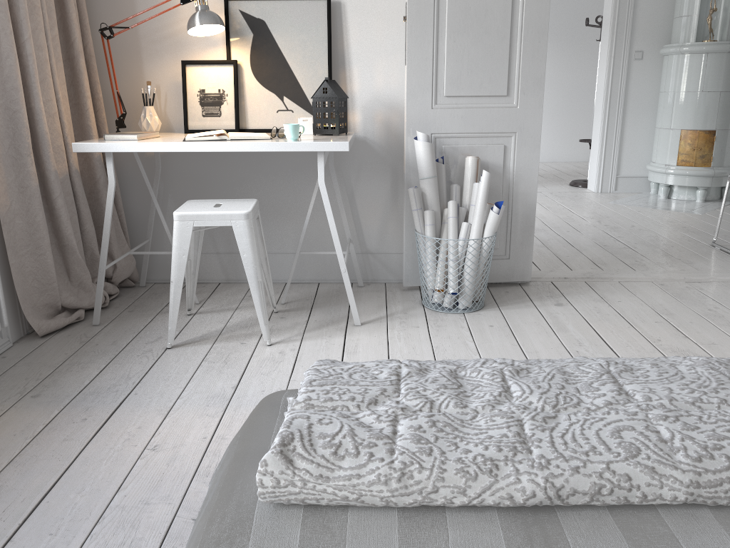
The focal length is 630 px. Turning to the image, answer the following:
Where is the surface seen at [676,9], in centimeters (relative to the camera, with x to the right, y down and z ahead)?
(272, -229, 553)

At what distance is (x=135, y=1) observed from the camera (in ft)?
9.74

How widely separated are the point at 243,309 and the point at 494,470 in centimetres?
238

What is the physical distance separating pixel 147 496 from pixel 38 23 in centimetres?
197

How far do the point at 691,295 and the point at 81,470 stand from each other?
9.10 feet

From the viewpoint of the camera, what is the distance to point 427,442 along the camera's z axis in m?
0.69

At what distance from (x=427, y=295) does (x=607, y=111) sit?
3859mm

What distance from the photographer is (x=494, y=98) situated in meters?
2.98

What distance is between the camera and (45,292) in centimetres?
263

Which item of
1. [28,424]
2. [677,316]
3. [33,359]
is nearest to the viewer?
[28,424]

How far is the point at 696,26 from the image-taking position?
533cm

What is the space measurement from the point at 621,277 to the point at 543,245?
773 millimetres

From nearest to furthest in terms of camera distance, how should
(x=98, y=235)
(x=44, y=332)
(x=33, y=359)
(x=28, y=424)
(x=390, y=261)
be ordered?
(x=28, y=424) → (x=33, y=359) → (x=44, y=332) → (x=98, y=235) → (x=390, y=261)

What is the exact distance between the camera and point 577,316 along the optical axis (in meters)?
2.81

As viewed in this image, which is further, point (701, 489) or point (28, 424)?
point (28, 424)

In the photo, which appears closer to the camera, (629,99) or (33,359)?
(33,359)

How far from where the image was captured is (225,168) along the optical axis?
3.18 m

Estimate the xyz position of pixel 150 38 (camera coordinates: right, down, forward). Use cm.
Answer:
(-102, -111, 301)

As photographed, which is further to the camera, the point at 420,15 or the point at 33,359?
the point at 420,15

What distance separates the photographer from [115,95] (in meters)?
3.09

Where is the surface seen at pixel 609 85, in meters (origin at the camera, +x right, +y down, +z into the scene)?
(2.29, -1.74, 5.91)

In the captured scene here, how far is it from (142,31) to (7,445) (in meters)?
2.03

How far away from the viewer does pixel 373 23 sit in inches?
117
